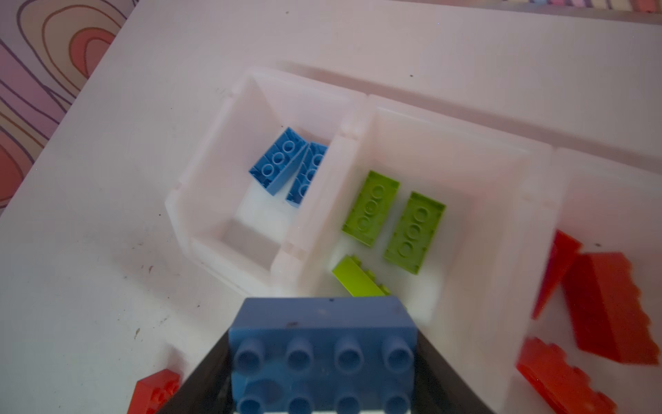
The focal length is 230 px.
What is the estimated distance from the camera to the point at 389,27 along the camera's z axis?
0.291 meters

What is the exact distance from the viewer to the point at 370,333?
3.00 inches

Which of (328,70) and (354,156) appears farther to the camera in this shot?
(328,70)

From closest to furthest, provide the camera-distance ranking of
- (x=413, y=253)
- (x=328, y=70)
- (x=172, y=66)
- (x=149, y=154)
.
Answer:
(x=413, y=253) < (x=328, y=70) < (x=149, y=154) < (x=172, y=66)

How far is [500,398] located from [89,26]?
0.707m

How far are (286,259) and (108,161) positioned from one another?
0.346 meters

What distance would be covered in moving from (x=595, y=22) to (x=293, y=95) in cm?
31.6

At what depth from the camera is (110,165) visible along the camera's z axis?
0.333 m

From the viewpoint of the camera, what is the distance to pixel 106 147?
34.5cm

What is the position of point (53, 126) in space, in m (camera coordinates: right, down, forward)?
(-0.477, -0.133, 0.417)

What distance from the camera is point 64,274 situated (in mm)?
299

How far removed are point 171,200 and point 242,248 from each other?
3.33 inches

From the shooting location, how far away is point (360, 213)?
0.221 meters

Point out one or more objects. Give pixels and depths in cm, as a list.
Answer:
- blue brick (322, 322): 7.9 cm

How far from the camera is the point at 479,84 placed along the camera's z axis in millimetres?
245

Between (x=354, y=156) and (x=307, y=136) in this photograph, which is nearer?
(x=354, y=156)

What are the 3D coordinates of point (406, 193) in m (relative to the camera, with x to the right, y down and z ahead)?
(0.085, -0.011, 0.224)

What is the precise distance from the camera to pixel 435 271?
0.205m
